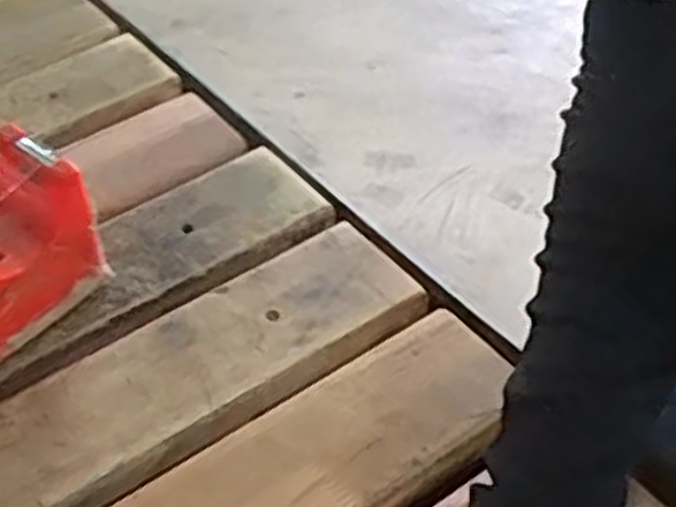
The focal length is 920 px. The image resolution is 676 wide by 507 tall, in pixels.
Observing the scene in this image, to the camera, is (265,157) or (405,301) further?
(265,157)

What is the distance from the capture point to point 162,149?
0.716 meters

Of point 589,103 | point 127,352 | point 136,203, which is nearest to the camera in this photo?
point 589,103

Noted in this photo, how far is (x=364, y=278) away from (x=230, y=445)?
6.44 inches

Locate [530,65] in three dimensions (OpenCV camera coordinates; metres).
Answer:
(0.426, -0.427, 2.207)

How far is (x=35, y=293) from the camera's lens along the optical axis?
21.72 inches

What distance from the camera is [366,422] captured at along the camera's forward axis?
55.3 cm

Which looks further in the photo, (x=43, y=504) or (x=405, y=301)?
(x=405, y=301)

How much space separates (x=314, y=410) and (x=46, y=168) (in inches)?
8.68

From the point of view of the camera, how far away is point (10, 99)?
2.438ft

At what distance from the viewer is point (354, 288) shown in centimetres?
63.2

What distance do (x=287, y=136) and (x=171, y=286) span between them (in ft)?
4.332

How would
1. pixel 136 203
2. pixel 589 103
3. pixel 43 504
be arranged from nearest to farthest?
pixel 589 103
pixel 43 504
pixel 136 203

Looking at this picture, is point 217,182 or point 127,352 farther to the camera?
point 217,182

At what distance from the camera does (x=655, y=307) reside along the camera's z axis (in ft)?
1.326

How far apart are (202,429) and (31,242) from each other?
0.506 ft

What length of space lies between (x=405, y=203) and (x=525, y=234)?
0.762 feet

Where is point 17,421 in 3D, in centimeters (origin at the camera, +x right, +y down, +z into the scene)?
(-19.2, 10.1, 52.9)

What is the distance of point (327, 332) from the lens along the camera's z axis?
0.600 metres

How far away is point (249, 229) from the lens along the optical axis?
66.0cm

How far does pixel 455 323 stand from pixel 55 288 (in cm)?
25.9

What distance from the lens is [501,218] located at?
5.718 feet

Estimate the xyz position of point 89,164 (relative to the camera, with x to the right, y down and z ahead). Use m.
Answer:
(-0.194, -0.070, 0.697)
